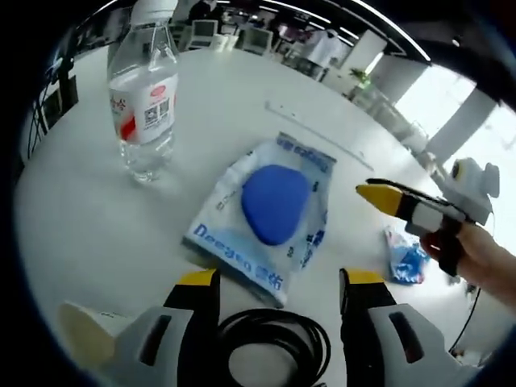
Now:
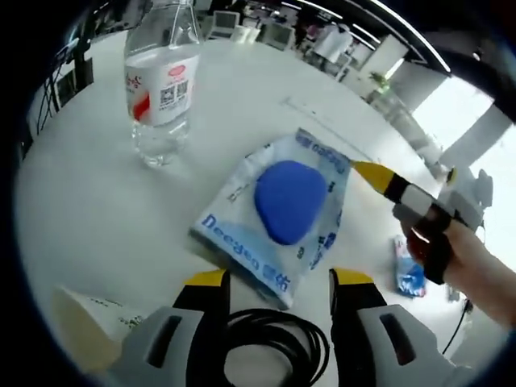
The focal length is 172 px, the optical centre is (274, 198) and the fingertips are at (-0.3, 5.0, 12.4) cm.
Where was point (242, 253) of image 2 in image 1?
[234, 257]
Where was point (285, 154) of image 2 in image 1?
[268, 159]
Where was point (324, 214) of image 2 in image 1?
[310, 213]
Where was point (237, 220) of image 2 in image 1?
[226, 226]
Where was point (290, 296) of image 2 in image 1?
[284, 293]
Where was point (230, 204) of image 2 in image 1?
[219, 212]
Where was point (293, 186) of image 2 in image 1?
[278, 189]
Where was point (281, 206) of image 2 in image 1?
[268, 210]
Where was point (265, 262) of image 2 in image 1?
[257, 263]
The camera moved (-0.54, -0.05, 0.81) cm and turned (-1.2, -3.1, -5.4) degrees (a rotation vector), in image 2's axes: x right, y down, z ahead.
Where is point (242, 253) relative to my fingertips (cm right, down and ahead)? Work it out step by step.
In image 1: (234, 257)
Lens distortion: small
Corrected for the turn = (234, 257) rotated by (1.2, 3.1, 5.4) degrees = (239, 249)
Shift in y = 249 − 253 = -4 px, too small to triangulate
Depth by eye ≈ 12.4 cm
Right of the camera ≈ -2.4 cm
Down from the camera ≈ 4.2 cm
Offset = (right, down, depth) − fingertips = (-2.4, 4.2, 12.4) − (-0.3, 5.0, 12.4) = (-2.1, -0.8, 0.0) cm
Between the fingers? maybe
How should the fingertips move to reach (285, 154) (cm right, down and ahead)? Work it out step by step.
In image 1: (268, 159)
Lens distortion: small
Corrected for the turn = (268, 159) rotated by (1.2, 3.1, 5.4) degrees = (281, 155)
Shift in x = 281 − 285 = -4 px, too small to triangulate
Depth by eye ≈ 21.9 cm
Right of the camera ≈ 1.4 cm
Down from the camera ≈ -5.8 cm
Offset = (right, down, depth) − fingertips = (1.4, -5.8, 21.9) − (-0.3, 5.0, 12.4) = (1.7, -10.8, 9.5) cm
Between the fingers? no
